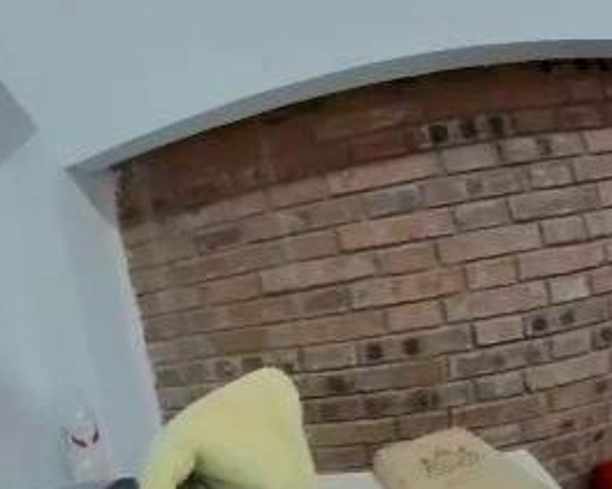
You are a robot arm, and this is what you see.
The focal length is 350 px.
Comparing the surface at x=172, y=82 with the surface at x=130, y=256, the nearer to the camera is the surface at x=172, y=82.
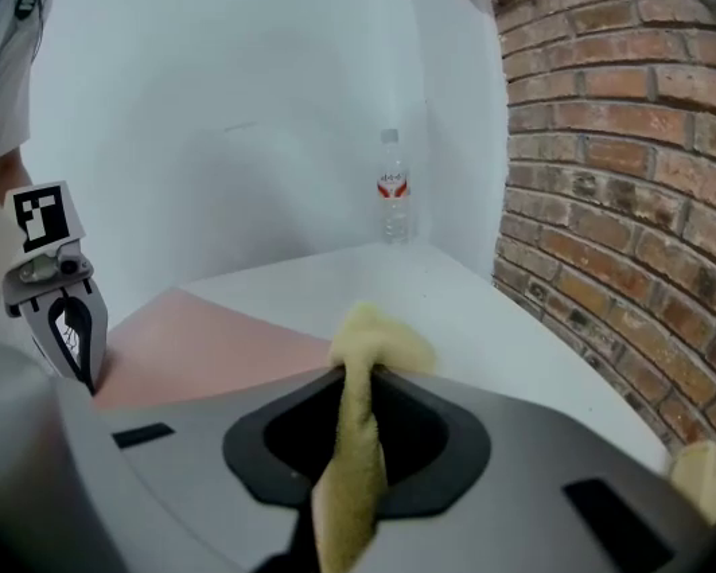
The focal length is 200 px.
Comparing the surface at x=259, y=139 with the surface at x=181, y=272, the nearer to the camera is the surface at x=259, y=139.
